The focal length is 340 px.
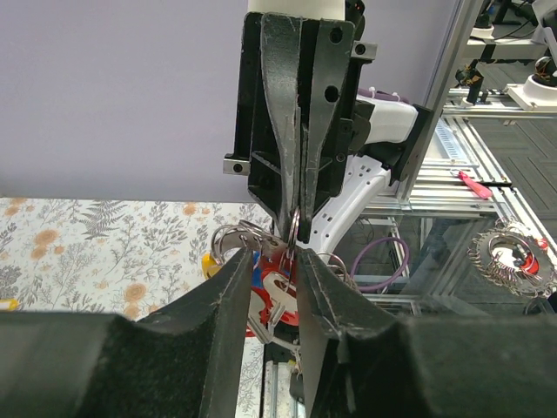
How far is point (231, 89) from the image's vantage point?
0.651 meters

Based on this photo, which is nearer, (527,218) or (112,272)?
(112,272)

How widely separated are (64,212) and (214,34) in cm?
51.9

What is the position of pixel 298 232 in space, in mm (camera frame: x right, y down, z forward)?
(8, 8, 146)

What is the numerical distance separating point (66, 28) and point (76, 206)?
377 mm

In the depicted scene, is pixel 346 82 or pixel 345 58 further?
pixel 346 82

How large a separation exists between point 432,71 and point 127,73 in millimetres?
565

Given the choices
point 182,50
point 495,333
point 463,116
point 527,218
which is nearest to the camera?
point 495,333

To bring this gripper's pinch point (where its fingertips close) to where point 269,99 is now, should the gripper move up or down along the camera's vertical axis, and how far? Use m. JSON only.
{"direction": "up", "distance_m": 0.076}

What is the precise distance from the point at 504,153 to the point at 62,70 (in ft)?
8.595

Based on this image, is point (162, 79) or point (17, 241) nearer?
point (162, 79)

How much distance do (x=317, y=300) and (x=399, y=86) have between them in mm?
642

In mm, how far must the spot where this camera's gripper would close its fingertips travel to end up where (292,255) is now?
9

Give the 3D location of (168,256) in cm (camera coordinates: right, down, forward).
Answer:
(-22.4, 8.6, 67.5)

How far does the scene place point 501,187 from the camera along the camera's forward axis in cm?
83.8

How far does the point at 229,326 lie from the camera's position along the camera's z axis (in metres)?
0.074

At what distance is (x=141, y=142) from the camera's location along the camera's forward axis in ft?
2.429

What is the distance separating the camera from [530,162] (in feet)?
7.437

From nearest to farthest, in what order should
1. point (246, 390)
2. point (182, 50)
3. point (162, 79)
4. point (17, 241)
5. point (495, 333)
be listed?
point (495, 333) → point (246, 390) → point (182, 50) → point (162, 79) → point (17, 241)

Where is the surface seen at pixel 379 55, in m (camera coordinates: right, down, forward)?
(0.174, -0.280, 0.595)

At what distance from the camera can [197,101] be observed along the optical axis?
26.44 inches

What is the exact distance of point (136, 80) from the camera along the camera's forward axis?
2.114ft

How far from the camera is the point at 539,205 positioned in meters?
1.971

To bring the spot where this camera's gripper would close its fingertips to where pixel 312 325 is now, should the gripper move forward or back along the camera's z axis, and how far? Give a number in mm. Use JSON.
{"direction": "back", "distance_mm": 80}

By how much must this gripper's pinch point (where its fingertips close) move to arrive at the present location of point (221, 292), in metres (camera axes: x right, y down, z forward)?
(-0.012, 0.003, -0.057)

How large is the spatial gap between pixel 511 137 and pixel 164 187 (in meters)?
2.652

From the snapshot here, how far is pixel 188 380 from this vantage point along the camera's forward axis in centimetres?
5.4
